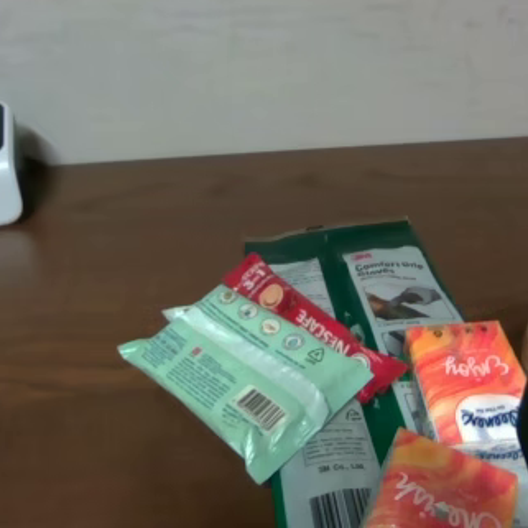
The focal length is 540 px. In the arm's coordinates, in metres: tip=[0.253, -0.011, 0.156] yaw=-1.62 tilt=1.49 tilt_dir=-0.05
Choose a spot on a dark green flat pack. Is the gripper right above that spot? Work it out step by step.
Dark green flat pack: at (369, 285)
Spot straight below the gripper: below the picture
Error right in the picture ~ 0.079 m
Error up in the picture ~ 0.240 m
Picture right, in the arm's axes = (cos(yaw), sin(yaw)) = (cos(-1.62), sin(-1.62)) = (-0.049, -0.999)
Picture up, in the arm's axes = (-sin(yaw), cos(yaw)) = (0.999, -0.049)
Move = error right * picture right + error up * picture up = 0.079 * (-0.049, -0.999) + 0.240 * (0.999, -0.049) = (0.236, -0.091) m
Target = tip + move = (0.253, -0.011) + (0.236, -0.091) = (0.489, -0.102) m
Length of the move = sqrt(0.236**2 + (-0.091)**2) = 0.253 m
Lined up (within 0.02 m)? 0.253 >= 0.02, so no
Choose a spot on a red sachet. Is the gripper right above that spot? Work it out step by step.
Red sachet: at (314, 328)
Spot straight below the gripper: below the picture
Error right in the picture ~ 0.036 m
Error up in the picture ~ 0.194 m
Picture right, in the arm's axes = (cos(yaw), sin(yaw)) = (cos(-1.62), sin(-1.62)) = (-0.049, -0.999)
Picture up, in the arm's axes = (-sin(yaw), cos(yaw)) = (0.999, -0.049)
Move = error right * picture right + error up * picture up = 0.036 * (-0.049, -0.999) + 0.194 * (0.999, -0.049) = (0.192, -0.045) m
Target = tip + move = (0.253, -0.011) + (0.192, -0.045) = (0.445, -0.056) m
Length of the move = sqrt(0.192**2 + (-0.045)**2) = 0.197 m
Lined up (within 0.02 m)? 0.197 >= 0.02, so no
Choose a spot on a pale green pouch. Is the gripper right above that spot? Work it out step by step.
Pale green pouch: at (262, 375)
Spot straight below the gripper: below the picture
Error right in the picture ~ 0.002 m
Error up in the picture ~ 0.149 m
Picture right, in the arm's axes = (cos(yaw), sin(yaw)) = (cos(-1.62), sin(-1.62)) = (-0.049, -0.999)
Picture up, in the arm's axes = (-sin(yaw), cos(yaw)) = (0.999, -0.049)
Move = error right * picture right + error up * picture up = 0.002 * (-0.049, -0.999) + 0.149 * (0.999, -0.049) = (0.149, -0.009) m
Target = tip + move = (0.253, -0.011) + (0.149, -0.009) = (0.402, -0.020) m
Length of the move = sqrt(0.149**2 + (-0.009)**2) = 0.149 m
Lined up (within 0.02 m)? 0.149 >= 0.02, so no
